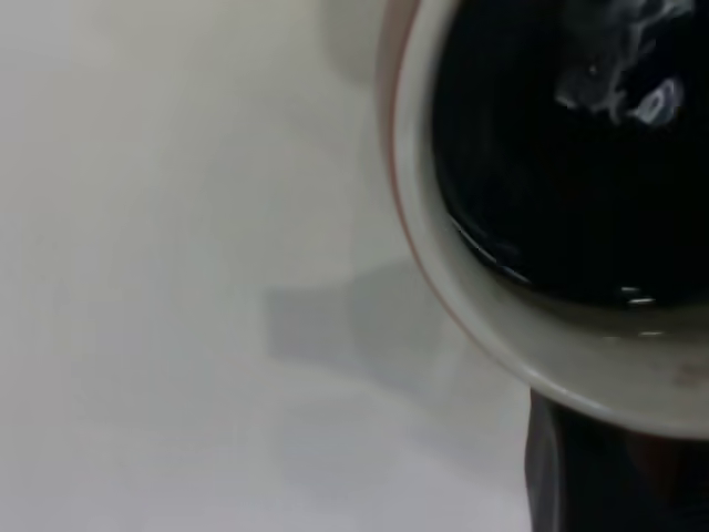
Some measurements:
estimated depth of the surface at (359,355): 22 cm
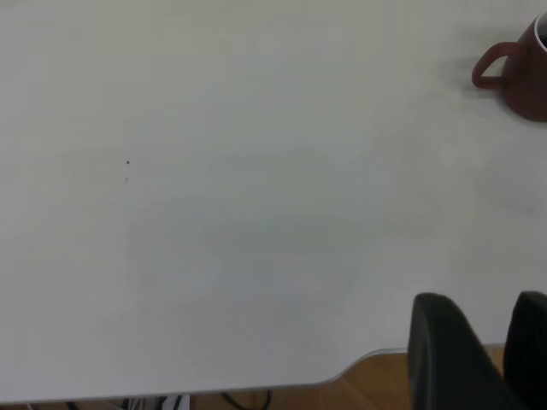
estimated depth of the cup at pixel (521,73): 53 cm
